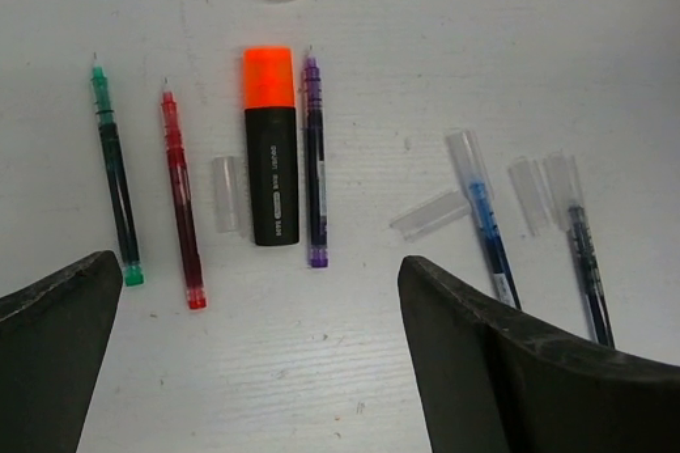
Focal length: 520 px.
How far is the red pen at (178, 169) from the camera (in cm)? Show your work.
True size ≈ 12.1 cm
Edge pixels: (166, 85), (198, 309)
Size in pixels = √((198 - 166)² + (309 - 85)²) = 226 px
Distance from the camera = focal length · true size / size in pixels = 520 · 12.1 / 226 = 27.8 cm
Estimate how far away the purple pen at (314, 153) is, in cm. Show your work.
True size ≈ 11.6 cm
Edge pixels: (310, 55), (319, 267)
Size in pixels = √((319 - 310)² + (267 - 55)²) = 212 px
Distance from the camera = focal length · true size / size in pixels = 520 · 11.6 / 212 = 28.5 cm
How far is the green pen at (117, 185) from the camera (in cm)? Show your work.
True size ≈ 12.4 cm
Edge pixels: (95, 54), (135, 285)
Size in pixels = √((135 - 95)² + (285 - 54)²) = 234 px
Distance from the camera = focal length · true size / size in pixels = 520 · 12.4 / 234 = 27.6 cm
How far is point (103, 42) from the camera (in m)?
0.273
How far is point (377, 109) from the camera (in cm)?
29.3
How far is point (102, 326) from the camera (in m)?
0.140
